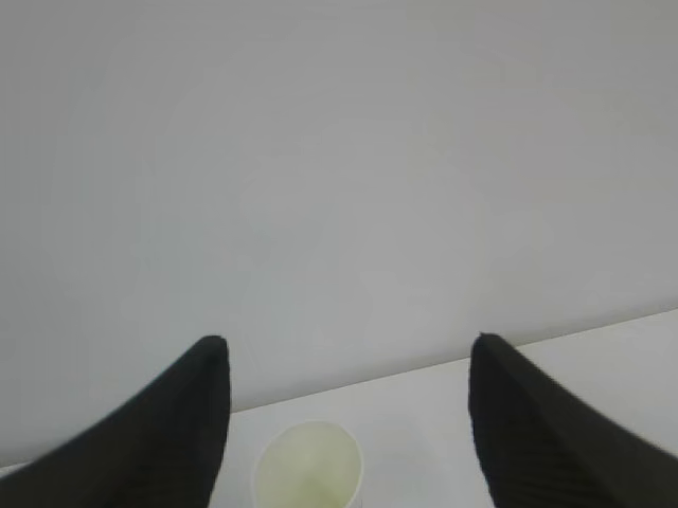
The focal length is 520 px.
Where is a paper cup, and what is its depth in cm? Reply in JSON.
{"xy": [309, 468], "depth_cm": 42.8}
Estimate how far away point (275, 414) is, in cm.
56.5
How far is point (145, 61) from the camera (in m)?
0.380
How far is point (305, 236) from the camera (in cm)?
48.9
